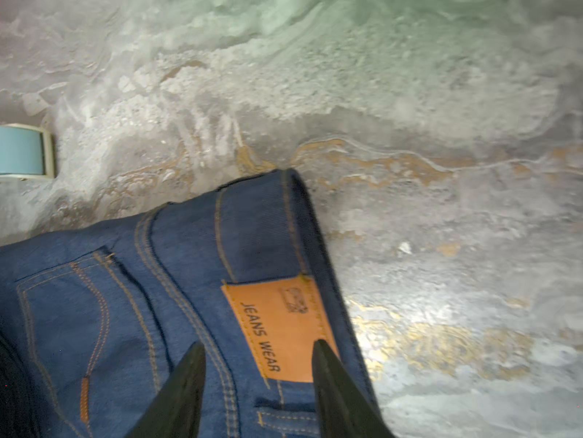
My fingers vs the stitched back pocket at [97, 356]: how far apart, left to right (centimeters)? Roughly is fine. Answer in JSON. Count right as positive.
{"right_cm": -13}
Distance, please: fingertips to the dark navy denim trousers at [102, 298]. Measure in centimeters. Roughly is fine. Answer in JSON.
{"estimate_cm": 15}
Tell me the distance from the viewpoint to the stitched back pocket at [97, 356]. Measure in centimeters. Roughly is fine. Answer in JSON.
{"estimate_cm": 20}
